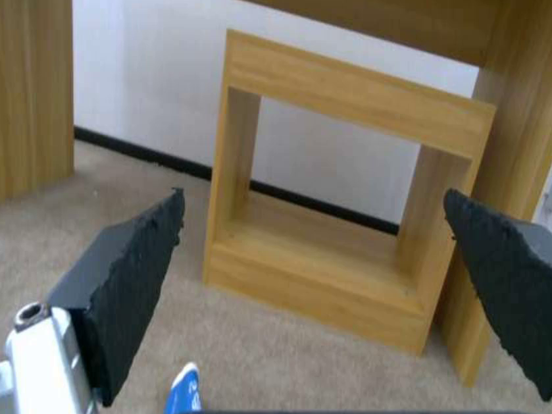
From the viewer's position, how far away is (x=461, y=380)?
754 mm

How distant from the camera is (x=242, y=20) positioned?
4.107 ft

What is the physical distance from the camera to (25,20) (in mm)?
921

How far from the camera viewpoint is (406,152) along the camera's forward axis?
126.2 cm

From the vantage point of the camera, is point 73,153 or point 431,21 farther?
point 73,153

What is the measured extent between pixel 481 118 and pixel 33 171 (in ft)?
4.154

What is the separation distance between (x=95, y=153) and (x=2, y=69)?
0.516m

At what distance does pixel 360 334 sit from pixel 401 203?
2.126ft

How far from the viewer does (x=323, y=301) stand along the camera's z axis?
2.628 ft

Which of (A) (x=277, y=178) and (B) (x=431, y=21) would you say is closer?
(B) (x=431, y=21)

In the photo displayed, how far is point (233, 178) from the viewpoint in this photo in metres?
0.902

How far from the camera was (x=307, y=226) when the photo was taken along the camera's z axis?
1.027 metres

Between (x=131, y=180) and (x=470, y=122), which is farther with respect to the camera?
(x=131, y=180)

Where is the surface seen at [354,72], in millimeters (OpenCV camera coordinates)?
(168, -217, 676)

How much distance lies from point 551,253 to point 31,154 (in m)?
1.273

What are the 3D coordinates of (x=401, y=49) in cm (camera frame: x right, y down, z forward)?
(47.4, -44.7, 117.8)

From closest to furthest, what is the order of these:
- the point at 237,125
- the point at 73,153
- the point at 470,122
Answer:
the point at 470,122, the point at 237,125, the point at 73,153

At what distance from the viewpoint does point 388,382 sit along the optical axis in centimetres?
71.6

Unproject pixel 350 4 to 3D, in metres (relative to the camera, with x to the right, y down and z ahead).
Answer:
(0.219, -0.446, 0.926)

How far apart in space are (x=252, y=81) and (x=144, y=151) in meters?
0.895

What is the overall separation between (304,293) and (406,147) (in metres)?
0.727

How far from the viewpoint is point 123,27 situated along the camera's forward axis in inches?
52.13

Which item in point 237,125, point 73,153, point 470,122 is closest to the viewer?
point 470,122
